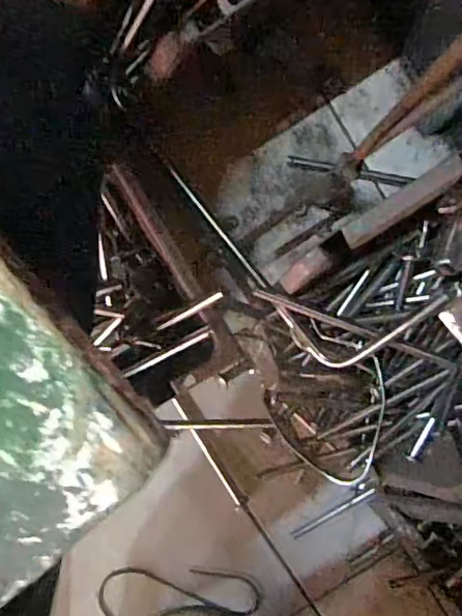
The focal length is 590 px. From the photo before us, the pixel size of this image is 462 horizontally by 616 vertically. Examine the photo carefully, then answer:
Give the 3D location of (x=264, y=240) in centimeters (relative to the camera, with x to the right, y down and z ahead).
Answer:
(3.5, -6.9, 63.0)

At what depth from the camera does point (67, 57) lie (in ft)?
1.56

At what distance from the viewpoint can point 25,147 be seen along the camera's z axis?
0.48 meters

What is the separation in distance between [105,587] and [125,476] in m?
0.60

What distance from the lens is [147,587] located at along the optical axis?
634 mm

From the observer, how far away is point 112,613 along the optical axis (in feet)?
2.06

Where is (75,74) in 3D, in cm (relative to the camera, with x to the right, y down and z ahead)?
(-12.1, -18.0, 47.8)

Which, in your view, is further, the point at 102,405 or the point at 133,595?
the point at 133,595

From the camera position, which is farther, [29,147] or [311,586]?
[311,586]

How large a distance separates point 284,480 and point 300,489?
0.02 m

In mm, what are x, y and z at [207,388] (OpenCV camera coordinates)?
(-25, 87, 621)

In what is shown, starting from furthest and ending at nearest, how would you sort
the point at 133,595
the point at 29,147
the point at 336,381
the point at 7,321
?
1. the point at 133,595
2. the point at 336,381
3. the point at 29,147
4. the point at 7,321

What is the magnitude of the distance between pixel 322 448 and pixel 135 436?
0.45 meters

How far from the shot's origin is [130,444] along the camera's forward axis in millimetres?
117

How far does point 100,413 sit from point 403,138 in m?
0.59

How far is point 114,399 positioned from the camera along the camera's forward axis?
0.12 m

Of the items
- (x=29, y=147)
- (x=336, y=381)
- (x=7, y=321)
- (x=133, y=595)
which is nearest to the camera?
(x=7, y=321)

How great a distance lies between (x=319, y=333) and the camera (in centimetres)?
49.9

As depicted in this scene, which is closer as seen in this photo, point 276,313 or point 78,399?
point 78,399

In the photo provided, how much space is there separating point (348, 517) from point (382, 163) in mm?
385

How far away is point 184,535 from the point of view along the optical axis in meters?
0.63

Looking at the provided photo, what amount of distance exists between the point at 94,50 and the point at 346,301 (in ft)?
0.94

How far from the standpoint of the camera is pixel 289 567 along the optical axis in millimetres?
638
